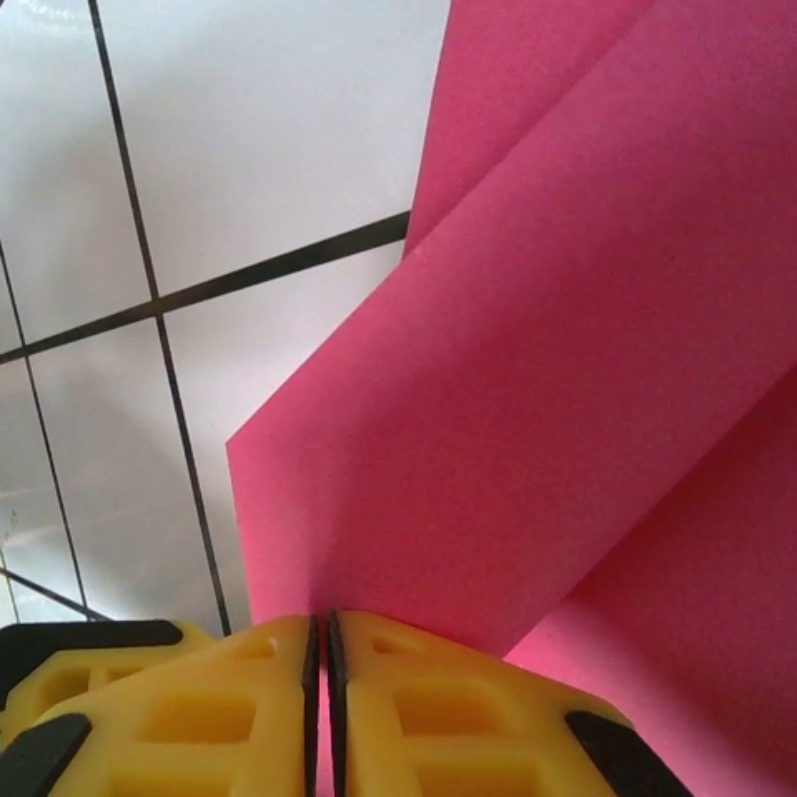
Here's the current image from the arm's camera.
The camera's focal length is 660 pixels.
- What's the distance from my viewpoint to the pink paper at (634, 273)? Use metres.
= 0.068
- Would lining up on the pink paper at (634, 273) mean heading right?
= yes
